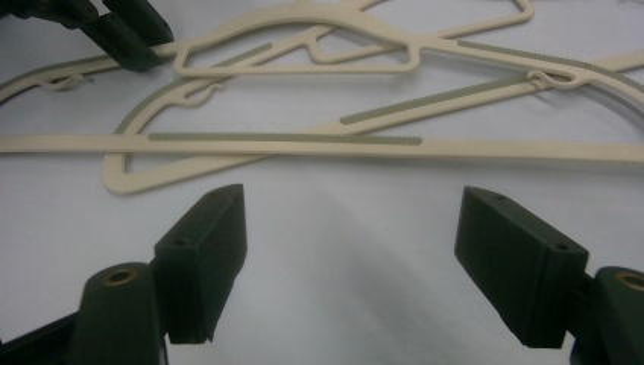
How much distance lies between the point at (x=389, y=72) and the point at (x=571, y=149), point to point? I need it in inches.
4.3
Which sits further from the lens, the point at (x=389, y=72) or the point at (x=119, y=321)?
point at (x=389, y=72)
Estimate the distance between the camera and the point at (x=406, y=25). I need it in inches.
8.9
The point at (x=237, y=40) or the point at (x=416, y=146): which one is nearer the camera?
point at (x=416, y=146)
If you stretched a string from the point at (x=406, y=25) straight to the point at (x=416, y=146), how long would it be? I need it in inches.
3.9
